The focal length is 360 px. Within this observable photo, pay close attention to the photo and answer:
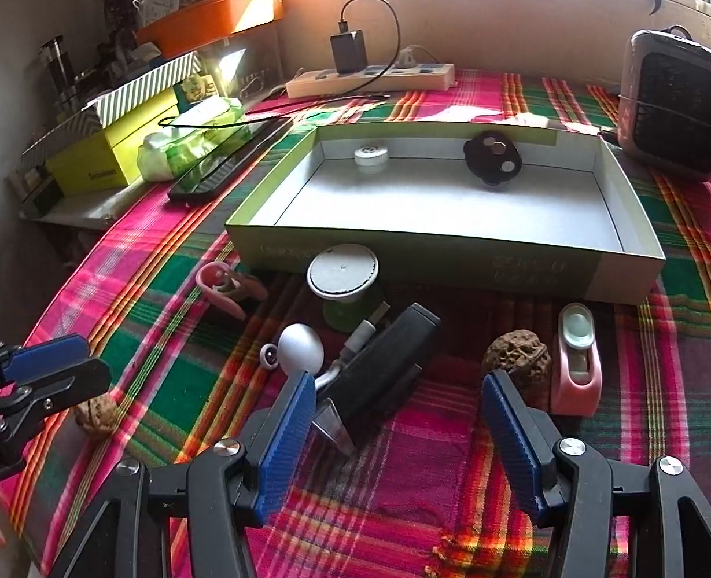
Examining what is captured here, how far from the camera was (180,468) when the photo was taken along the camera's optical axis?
76 millimetres

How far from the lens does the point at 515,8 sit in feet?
1.307

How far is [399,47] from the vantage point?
53.1 centimetres

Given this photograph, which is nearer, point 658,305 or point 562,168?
point 658,305

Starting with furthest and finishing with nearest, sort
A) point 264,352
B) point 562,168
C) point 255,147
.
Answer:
point 255,147 → point 562,168 → point 264,352

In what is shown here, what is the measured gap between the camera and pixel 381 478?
12.7 centimetres

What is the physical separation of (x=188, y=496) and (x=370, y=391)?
7.9 cm

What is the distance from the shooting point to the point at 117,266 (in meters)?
0.275

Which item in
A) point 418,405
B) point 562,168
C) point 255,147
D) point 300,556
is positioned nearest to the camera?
point 300,556

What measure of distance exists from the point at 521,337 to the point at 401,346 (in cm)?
4.9

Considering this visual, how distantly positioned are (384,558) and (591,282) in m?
0.155

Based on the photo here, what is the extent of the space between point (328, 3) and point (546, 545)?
76.2 centimetres

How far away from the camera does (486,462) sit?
122mm

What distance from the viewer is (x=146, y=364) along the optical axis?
0.191 meters

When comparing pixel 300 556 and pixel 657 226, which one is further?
pixel 657 226

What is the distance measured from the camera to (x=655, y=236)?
0.132 metres

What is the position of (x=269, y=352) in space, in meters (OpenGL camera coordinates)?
(-0.043, -0.031, -0.170)

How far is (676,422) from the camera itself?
104mm

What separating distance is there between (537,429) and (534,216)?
0.571 ft

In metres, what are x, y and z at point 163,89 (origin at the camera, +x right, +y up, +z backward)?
(-0.284, 0.280, -0.398)

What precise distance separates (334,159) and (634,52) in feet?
0.966

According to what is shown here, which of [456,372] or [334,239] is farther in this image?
[334,239]

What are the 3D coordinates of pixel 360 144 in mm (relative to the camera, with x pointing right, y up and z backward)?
(2, 124, -290)
